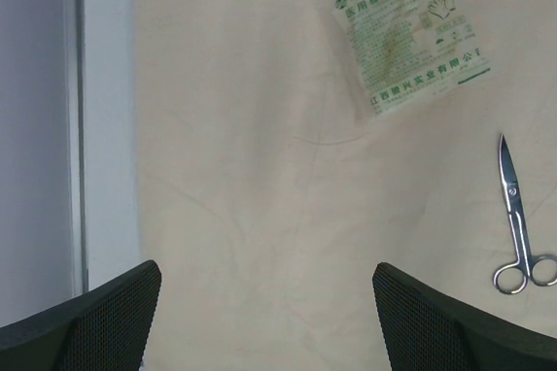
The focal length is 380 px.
Operator question: is the white printed packet to the gripper's left in this view?
A: No
B: Yes
A
Check: the scissors lies to the left of the end effector?
A: Yes
B: No
B
How far ahead of the fingertips is the white printed packet, measured along the gripper's pointing direction?
A: 30.2 cm
B: 16.7 cm
B
